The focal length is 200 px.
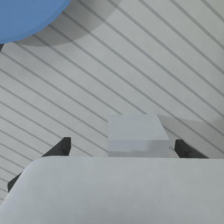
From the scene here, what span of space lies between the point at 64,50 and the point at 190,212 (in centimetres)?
14.0

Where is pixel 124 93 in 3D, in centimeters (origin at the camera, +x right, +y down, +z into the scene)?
(1.1, -1.6, 17.6)

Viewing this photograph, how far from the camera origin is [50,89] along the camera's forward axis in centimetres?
17.3

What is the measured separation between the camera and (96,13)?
150mm

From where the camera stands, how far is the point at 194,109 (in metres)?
0.183

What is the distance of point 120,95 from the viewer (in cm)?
17.7

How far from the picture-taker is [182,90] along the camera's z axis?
6.92 inches

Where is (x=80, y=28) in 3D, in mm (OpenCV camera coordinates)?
(-24, -63, 154)

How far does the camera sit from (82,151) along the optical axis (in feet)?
0.654

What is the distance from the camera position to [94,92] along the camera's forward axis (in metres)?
0.175

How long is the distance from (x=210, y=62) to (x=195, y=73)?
1.4 cm

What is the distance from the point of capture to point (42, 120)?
185mm

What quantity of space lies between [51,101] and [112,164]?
0.110 metres

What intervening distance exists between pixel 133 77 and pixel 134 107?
27mm

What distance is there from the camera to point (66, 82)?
17.1 cm

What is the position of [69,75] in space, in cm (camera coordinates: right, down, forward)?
(-3.5, -3.0, 16.8)
